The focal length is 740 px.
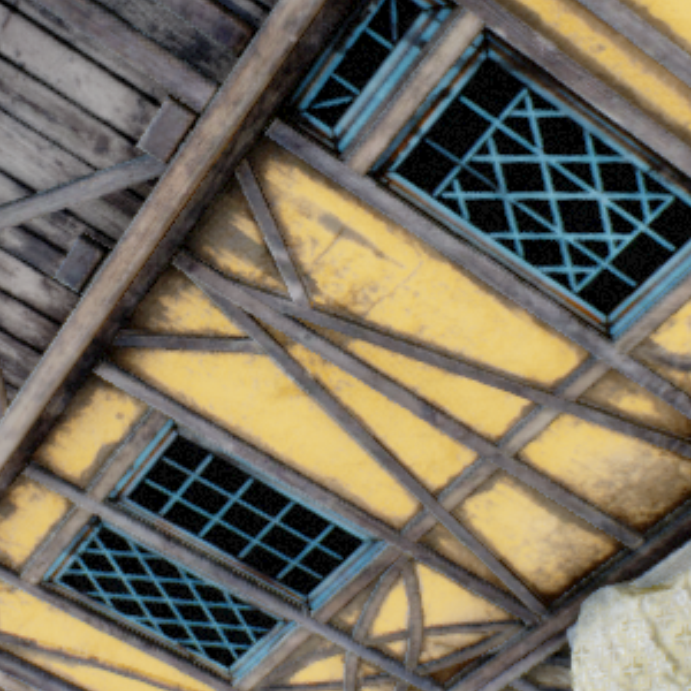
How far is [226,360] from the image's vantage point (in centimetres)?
344

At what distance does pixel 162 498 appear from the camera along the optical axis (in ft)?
12.9

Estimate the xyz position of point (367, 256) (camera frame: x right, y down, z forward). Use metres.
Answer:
(0.08, -0.40, 3.15)

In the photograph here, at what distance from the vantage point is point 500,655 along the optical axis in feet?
14.8

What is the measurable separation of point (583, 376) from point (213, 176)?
6.11 ft

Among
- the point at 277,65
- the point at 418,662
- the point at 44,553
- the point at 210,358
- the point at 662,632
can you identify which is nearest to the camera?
the point at 277,65

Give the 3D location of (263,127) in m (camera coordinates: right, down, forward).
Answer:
(-0.32, -0.86, 2.77)

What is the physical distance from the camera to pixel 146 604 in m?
4.37

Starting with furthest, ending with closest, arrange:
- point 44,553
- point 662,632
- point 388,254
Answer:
point 44,553 → point 662,632 → point 388,254

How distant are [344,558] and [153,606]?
1158mm

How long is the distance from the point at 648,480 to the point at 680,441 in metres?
0.28

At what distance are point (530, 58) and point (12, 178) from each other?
2.01 m

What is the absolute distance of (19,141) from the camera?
101 inches

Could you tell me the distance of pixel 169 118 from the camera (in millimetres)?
2476

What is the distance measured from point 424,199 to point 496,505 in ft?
5.58

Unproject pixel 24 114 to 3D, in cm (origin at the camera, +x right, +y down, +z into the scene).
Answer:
(-118, -85, 249)

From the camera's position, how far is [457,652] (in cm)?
455

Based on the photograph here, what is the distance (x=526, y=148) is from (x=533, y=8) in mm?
536

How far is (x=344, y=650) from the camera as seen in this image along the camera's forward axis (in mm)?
4549

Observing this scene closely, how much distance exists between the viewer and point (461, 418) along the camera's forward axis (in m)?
3.64

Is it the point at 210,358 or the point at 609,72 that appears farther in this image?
the point at 210,358

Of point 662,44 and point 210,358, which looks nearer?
point 662,44

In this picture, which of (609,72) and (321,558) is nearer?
(609,72)
